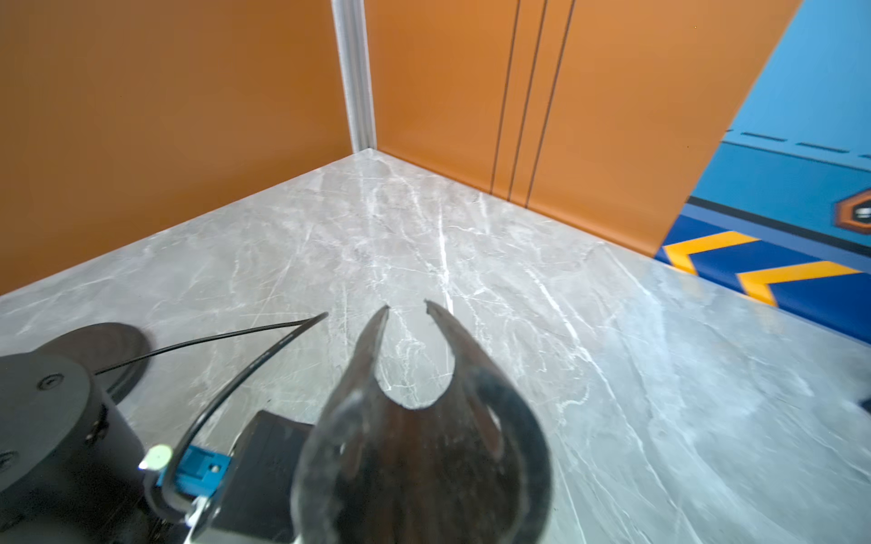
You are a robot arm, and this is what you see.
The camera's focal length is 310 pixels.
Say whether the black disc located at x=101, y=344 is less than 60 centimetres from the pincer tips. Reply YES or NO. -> YES
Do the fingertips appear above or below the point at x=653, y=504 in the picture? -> above
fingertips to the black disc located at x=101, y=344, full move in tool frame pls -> left by 31.5 centimetres, down by 10.7 centimetres, forward by 16.6 centimetres
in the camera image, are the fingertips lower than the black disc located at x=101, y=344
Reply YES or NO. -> YES
